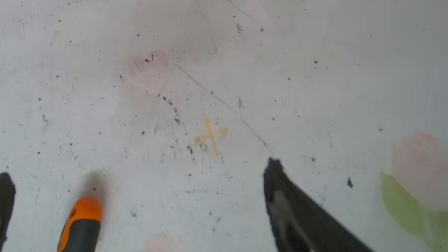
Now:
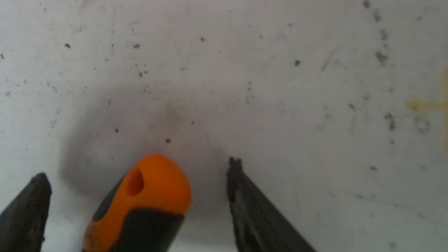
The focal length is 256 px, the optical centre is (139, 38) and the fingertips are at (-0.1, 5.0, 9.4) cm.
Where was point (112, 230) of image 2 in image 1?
[65, 237]
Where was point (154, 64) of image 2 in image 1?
[80, 151]
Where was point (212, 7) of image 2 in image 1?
[101, 116]
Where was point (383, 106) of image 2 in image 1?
[185, 143]
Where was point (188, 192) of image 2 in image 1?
[99, 209]
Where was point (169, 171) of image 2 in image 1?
[91, 202]
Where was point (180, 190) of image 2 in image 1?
[97, 209]
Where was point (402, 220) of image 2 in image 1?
[210, 198]
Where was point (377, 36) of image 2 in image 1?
[172, 111]
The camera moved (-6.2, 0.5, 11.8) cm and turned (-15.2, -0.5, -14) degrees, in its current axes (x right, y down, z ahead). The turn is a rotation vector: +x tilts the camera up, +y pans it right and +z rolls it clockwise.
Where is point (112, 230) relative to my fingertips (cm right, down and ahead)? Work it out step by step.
In image 1: (65, 237)
Lens distortion: small, but non-square pixels can throw off triangulation
Estimated depth ≈ 8.2 cm
Right of the camera ≈ -0.9 cm
Down from the camera ≈ 5.7 cm
Offset = (right, down, depth) − fingertips = (-0.9, 5.7, 8.2) − (-0.1, 5.0, 9.4) = (-0.8, 0.7, -1.2) cm
Is that point where the fingertips would close? yes
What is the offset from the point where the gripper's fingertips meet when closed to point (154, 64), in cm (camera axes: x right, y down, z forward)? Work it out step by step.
In image 1: (80, 151)
Lens distortion: small
With the camera's turn undone = (80, 151) rotated by (15.2, 0.5, 14) degrees = (70, 62)
Shift in x = 70 − 154 = -84 px
Pixels from centre = 70 − 139 = -69 px
Depth = (focal length × move right − pixels from centre × move ahead) / shift = (256 × (-6.2) − (-69) × 11.8) / (-84) = (-1587.2 − (-814.2)) / (-84) = -773 / (-84) = 9.2 cm
Right of the camera = (x − centre x) × depth / focal length = (154 − 139) × 9.2 / 256 = 0.5 cm
Down from the camera = (y − centre y) × depth / focal length = (64 − 38) × 9.2 / 256 = 0.9 cm
Offset = (right, down, depth) − fingertips = (0.5, 0.9, 9.2) − (-0.1, 5.0, 9.4) = (0.6, -4.1, -0.2) cm
Is that point where the fingertips would close? no
